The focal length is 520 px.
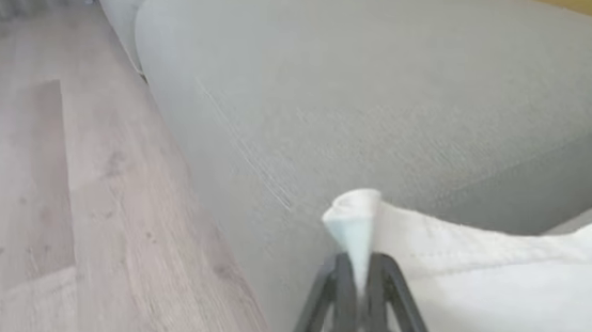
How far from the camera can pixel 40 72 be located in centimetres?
212.9

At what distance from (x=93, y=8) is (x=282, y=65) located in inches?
101.24

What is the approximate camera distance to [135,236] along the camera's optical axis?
1.06 m

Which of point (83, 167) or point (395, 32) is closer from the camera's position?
point (395, 32)

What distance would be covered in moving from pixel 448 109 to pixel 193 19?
1.991 ft

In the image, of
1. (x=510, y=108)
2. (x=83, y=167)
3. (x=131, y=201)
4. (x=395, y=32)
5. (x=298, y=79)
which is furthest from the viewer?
(x=83, y=167)

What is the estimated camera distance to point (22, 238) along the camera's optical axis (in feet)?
3.69

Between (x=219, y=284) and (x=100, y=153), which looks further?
(x=100, y=153)

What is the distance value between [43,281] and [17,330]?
120 mm

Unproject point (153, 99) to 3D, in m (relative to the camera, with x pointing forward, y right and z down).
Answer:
(1.662, -0.425, -0.195)

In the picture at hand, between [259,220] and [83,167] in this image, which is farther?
[83,167]

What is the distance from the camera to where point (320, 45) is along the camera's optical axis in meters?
0.70

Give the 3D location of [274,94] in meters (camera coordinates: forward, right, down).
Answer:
(0.625, -0.024, -0.082)

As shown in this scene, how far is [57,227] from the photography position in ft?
3.73

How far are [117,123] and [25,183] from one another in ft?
1.03

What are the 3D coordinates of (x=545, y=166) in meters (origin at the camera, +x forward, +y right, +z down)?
(0.459, 0.229, -0.001)

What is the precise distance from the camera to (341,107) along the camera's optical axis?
55.1 cm

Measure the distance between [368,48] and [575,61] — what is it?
0.24 meters

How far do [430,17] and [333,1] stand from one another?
0.661 feet

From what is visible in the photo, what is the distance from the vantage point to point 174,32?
98.6 cm

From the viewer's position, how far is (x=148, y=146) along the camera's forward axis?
1.39 meters

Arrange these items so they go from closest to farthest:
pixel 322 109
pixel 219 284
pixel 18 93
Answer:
pixel 322 109 → pixel 219 284 → pixel 18 93

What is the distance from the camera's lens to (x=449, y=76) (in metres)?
0.56
